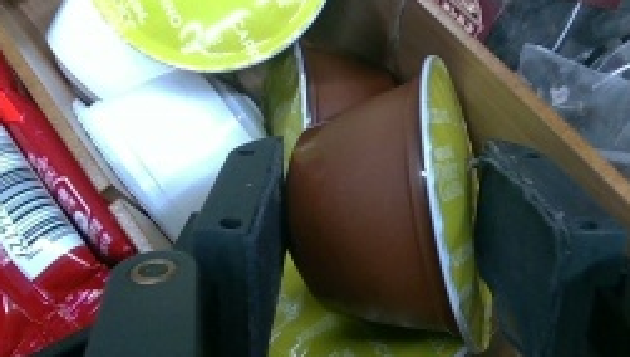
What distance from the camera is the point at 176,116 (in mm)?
124

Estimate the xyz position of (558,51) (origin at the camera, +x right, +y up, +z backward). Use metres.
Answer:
(0.062, 0.032, -0.135)

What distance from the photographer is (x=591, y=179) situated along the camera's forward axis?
0.318 ft

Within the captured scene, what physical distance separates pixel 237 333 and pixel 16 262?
0.052 meters

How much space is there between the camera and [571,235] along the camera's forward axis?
6.4cm

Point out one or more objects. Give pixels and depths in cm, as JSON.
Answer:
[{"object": "brown coffee capsule", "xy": [370, 219], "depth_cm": 8.1}]

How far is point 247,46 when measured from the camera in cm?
11.3

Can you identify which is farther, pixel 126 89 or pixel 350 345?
pixel 126 89

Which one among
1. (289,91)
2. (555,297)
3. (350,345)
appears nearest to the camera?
(555,297)

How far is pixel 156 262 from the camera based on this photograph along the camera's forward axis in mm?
65

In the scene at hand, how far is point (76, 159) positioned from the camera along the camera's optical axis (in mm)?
108

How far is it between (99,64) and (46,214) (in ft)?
0.167

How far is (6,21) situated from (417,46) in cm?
9.1

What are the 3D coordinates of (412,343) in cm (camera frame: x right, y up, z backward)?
(1.7, -2.8, -9.2)

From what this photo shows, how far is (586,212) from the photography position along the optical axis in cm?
6.8

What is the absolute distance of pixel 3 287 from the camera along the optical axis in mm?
99

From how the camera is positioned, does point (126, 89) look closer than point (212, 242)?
No

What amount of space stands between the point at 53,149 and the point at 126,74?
3.4 cm
